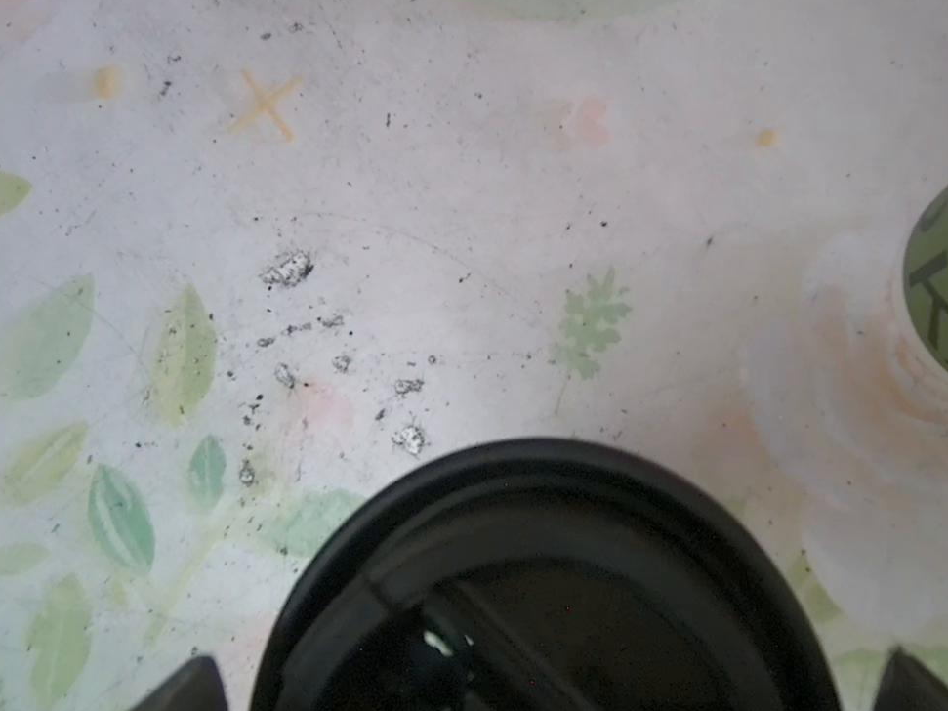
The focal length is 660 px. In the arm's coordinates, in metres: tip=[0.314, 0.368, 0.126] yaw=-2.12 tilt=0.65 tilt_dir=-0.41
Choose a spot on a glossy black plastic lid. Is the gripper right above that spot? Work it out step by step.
Glossy black plastic lid: pixel (549, 663)
Spot straight below the gripper: (541, 693)
Gap right in the image: about 0.002 m
Gap up in the image: about 0.006 m
Image right, in the arm's axes = (cos(yaw), sin(yaw)) = (cos(-2.12), sin(-2.12)) = (-0.522, -0.853)
Image up, in the arm's axes = (-sin(yaw), cos(yaw)) = (0.853, -0.522)
Move = gap right * image right + gap up * image up = 0.002 * (-0.522, -0.853) + 0.006 * (0.853, -0.522) = (0.004, -0.005) m
New position = tip + move = (0.314, 0.368) + (0.004, -0.005) = (0.318, 0.363) m
Length of the move = sqrt(0.004^2 + (-0.005)^2) = 0.006 m
Lined up (within 0.02 m)? 0.006 < 0.02, so yes
